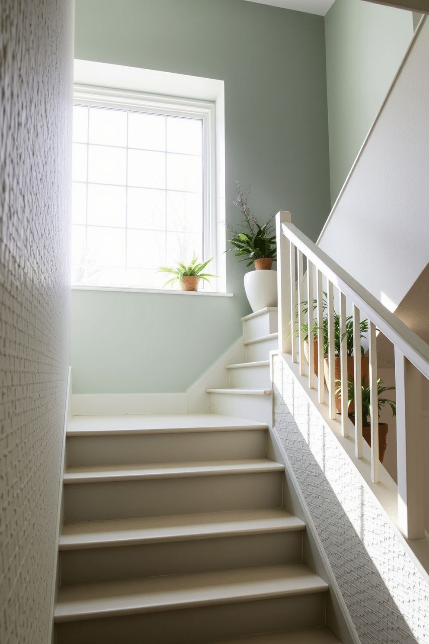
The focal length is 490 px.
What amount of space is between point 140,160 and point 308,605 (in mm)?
3408

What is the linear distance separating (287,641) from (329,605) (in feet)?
0.71

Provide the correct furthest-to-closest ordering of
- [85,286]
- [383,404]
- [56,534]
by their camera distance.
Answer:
1. [85,286]
2. [383,404]
3. [56,534]

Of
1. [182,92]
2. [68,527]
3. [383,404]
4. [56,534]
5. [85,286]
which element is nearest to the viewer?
[56,534]

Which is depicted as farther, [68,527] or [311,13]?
[311,13]

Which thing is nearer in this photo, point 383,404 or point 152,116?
point 383,404

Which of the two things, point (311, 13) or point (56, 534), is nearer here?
point (56, 534)

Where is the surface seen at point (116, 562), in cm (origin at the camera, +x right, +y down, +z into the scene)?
(-38, 93, 192)

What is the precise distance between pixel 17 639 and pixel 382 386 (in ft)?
8.62

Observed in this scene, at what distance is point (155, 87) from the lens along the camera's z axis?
13.2ft

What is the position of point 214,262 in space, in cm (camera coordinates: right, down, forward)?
(0, -49, 408)

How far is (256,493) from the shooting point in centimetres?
231

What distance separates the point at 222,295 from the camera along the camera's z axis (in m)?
3.74

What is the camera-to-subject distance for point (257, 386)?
2947 millimetres

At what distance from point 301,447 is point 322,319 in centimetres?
59

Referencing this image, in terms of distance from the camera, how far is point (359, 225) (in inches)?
97.6

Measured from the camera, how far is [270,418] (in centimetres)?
253

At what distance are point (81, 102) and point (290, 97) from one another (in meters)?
1.71

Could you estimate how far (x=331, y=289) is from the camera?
204 cm

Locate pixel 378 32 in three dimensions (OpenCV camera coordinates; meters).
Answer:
(1.14, -2.01, 3.43)

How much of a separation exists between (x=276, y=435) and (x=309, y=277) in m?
0.80

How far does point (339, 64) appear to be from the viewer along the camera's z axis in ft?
13.1

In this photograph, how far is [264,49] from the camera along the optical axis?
13.3ft
